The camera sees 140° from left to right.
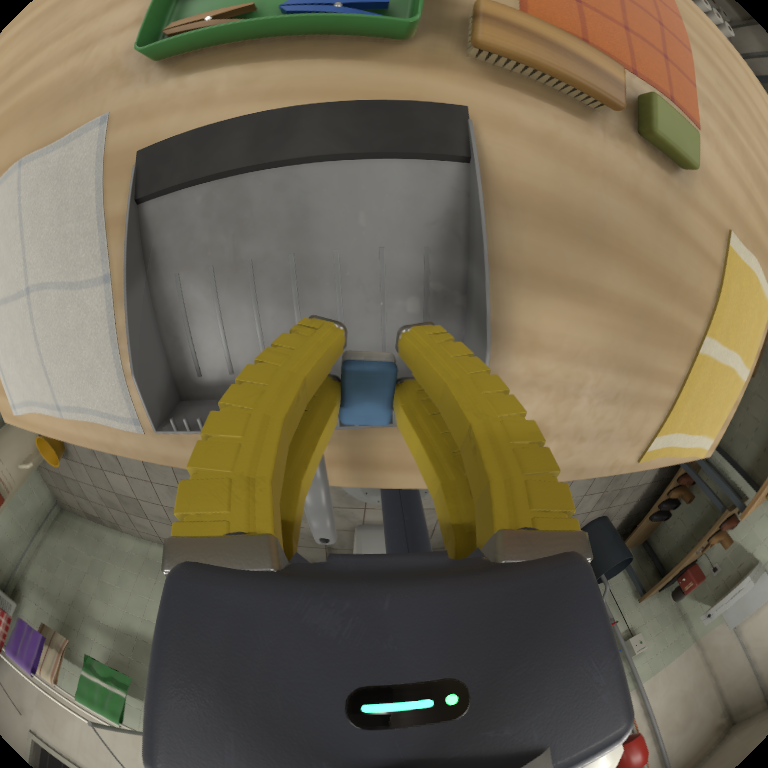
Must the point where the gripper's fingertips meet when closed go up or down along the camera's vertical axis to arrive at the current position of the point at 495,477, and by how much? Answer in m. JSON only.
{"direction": "down", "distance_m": 0.032}

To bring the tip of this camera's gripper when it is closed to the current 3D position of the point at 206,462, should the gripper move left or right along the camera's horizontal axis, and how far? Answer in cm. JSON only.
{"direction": "left", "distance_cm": 3.6}

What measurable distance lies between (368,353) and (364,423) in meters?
0.04

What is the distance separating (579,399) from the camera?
0.881 ft

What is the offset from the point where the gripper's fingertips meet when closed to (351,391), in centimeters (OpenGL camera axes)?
(-0.8, -1.2, 0.1)

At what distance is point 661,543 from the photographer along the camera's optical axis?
1.73m

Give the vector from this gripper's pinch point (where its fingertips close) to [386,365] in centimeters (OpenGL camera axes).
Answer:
(0.8, 0.0, 0.5)

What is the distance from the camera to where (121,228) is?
0.531ft

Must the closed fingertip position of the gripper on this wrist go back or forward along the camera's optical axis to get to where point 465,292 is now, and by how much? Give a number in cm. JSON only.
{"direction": "forward", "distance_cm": 6.4}

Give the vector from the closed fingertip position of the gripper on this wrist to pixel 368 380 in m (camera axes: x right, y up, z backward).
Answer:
(0.000, -0.007, 0.004)

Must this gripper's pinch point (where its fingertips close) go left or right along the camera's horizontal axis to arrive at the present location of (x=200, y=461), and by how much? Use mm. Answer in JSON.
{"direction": "left", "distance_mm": 38}

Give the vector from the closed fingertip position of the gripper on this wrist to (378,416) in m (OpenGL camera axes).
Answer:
(0.004, -0.025, -0.009)

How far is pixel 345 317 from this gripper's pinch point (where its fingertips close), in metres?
0.08

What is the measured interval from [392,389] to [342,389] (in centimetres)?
2.3

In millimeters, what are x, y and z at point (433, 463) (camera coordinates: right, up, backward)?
(19, -30, -114)

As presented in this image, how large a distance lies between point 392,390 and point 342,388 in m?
0.02

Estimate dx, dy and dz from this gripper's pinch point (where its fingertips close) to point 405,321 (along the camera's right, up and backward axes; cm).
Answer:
(2.2, 3.6, -7.1)

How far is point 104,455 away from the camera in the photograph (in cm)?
123.7

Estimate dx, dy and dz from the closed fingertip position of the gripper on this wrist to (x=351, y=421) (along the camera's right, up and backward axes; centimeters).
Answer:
(-0.9, -2.7, -0.9)

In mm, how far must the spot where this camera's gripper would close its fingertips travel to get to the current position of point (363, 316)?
78
